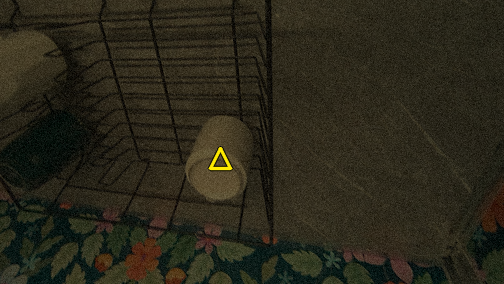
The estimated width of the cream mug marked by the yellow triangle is 8 cm.
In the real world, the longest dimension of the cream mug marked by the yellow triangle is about 11 cm.
